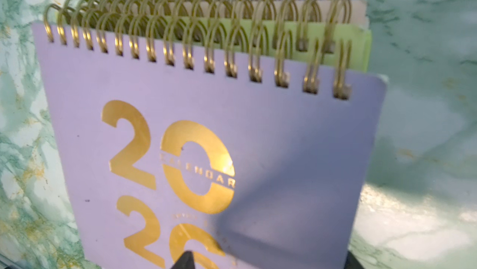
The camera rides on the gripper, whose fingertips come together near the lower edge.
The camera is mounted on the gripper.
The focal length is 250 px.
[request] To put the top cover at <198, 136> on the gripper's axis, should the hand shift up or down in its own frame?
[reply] up
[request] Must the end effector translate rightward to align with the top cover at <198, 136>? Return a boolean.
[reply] false
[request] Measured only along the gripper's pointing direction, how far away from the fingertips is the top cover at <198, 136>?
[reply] 15 mm
